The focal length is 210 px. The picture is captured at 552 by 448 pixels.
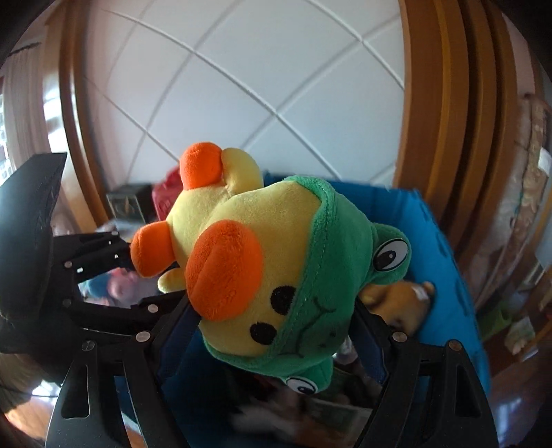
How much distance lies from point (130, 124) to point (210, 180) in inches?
39.34

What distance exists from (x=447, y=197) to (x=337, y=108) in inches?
19.08

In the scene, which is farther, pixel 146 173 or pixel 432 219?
pixel 146 173

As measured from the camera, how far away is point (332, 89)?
1.836 ft

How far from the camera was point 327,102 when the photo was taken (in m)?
0.592

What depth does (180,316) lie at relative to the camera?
3.52 inches

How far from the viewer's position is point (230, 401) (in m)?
0.291

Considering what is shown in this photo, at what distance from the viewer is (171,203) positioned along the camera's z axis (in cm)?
71.0

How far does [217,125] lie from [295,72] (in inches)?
13.79

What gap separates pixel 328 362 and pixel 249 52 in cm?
82.0

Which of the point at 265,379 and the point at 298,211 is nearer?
the point at 298,211

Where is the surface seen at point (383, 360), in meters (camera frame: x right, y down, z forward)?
(0.044, 0.050, 0.065)

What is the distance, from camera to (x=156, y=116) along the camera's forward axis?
71.5cm

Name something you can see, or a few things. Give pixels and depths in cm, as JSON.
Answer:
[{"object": "blue fabric container", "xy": [445, 262], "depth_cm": 25.5}, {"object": "brown plush toy", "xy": [404, 296], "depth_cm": 27.0}, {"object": "green frog hood", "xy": [338, 262], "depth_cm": 9.2}]

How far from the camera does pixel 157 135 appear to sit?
2.533ft

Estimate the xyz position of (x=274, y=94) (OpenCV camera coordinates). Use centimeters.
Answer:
(1.0, -48.1, 61.0)

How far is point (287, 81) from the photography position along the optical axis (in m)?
0.574
